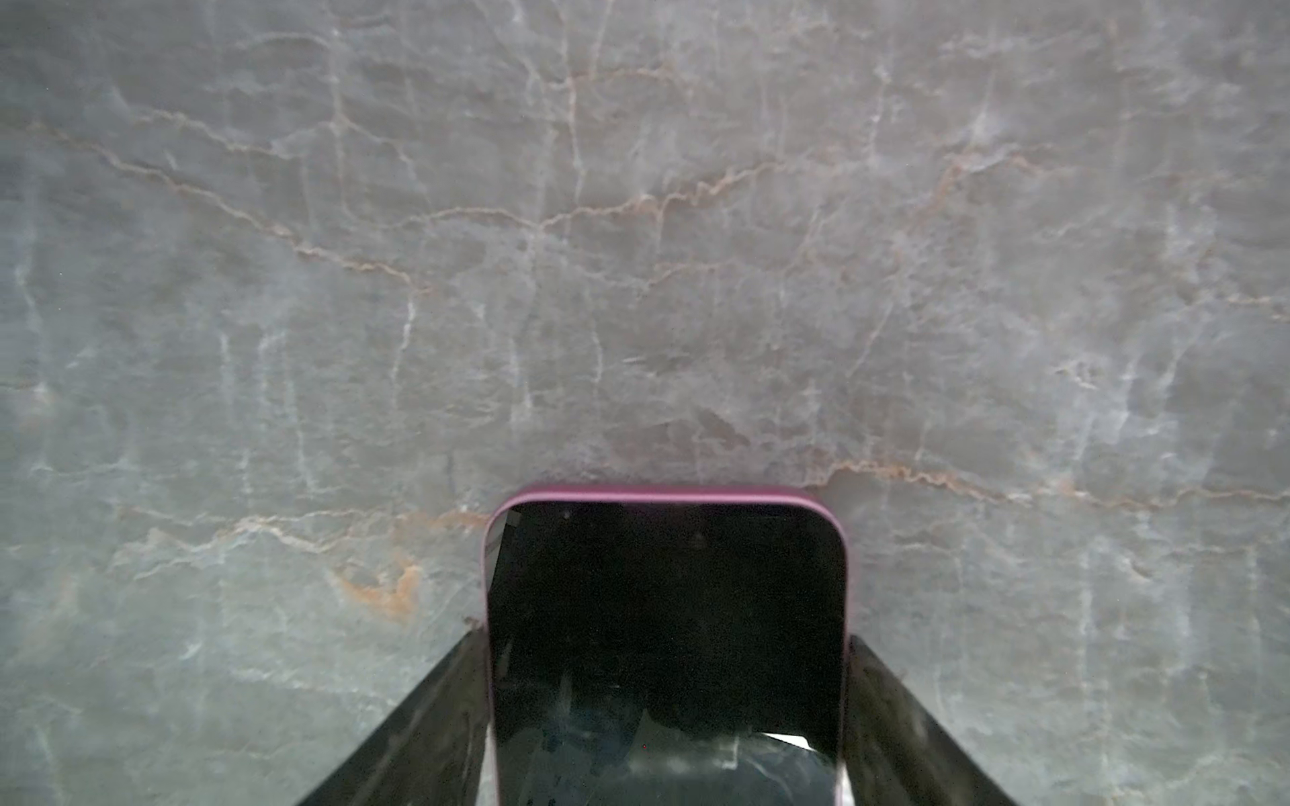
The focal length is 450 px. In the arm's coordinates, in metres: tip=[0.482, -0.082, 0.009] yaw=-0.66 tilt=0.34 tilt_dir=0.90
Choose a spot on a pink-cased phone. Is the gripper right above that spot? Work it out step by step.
Pink-cased phone: at (598, 494)
Where the gripper would land: (656, 657)
Error right in the image: about -0.012 m
Error up in the image: about 0.032 m
Image right, in the arm's axes = (cos(yaw), sin(yaw)) = (cos(-0.66), sin(-0.66)) = (0.790, -0.613)
Image up, in the arm's axes = (-sin(yaw), cos(yaw)) = (0.613, 0.790)
Move = error right * image right + error up * image up = -0.012 * (0.790, -0.613) + 0.032 * (0.613, 0.790) = (0.010, 0.033) m
New position = tip + move = (0.482, -0.082) + (0.010, 0.033) = (0.492, -0.049) m
Distance to move = sqrt(0.010^2 + 0.033^2) = 0.034 m
Lined up (within 0.02 m)? 0.034 >= 0.02, so no
